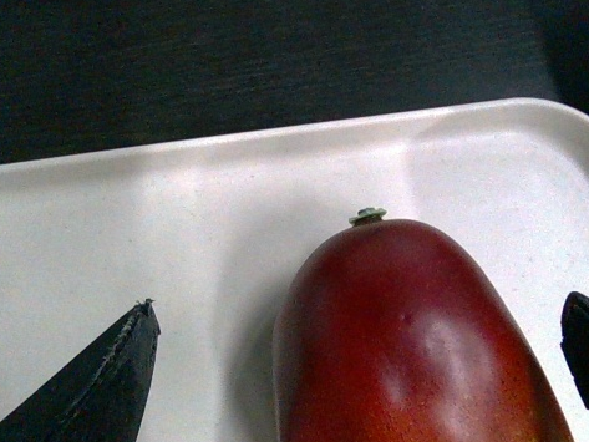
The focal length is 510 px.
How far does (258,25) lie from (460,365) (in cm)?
14.1

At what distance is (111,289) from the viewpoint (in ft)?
0.512

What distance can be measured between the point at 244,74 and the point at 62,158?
0.066 metres

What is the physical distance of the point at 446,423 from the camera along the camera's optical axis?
8.8 cm

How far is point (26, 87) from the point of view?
0.178 m

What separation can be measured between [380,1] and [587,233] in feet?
0.356

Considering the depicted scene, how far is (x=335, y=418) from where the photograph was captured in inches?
3.57

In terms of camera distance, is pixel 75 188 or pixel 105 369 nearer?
pixel 105 369

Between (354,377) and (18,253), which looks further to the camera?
(18,253)

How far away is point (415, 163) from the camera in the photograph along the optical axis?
16.3cm

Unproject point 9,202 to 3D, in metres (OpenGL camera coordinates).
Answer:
(-0.092, 0.006, -0.164)

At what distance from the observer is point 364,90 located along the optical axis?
173 mm

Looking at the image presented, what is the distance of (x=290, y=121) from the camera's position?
0.171 metres

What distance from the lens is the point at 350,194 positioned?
161 mm

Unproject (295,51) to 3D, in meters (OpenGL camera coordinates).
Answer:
(0.000, 0.061, -0.178)

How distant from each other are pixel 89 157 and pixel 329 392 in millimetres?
111

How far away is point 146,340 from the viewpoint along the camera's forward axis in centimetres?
9.6

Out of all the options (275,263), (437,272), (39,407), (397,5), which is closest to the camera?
(39,407)

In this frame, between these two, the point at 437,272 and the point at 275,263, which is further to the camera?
the point at 275,263

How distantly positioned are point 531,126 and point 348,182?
0.063m

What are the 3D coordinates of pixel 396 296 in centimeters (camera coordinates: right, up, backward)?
(2.0, -1.5, -9.9)

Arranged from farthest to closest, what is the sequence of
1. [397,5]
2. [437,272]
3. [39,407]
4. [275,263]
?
[397,5]
[275,263]
[437,272]
[39,407]
